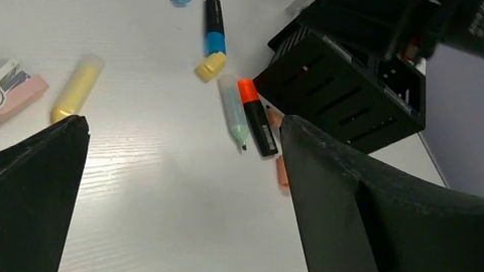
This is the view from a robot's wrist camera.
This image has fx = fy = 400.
[request] Where is the orange-capped black marker at pixel (256, 119) left-right relative to the gripper fingers, and how far? [cm] Digits only. Positive means right.
[reply] +8.1
[request] left shift needed to align gripper with the yellow marker at pixel (77, 88)?
[reply] Yep
[request] Given the gripper's current pointing direction, how far ahead of the fingertips is the black box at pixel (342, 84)? [cm] Digits only.
[reply] 21.9
[request] left or right of the gripper, the black box?
[reply] right
[request] Checking: how far is the mint marker at pixel (232, 115) from my camera right now? [cm] Digits only.
[reply] 49.3
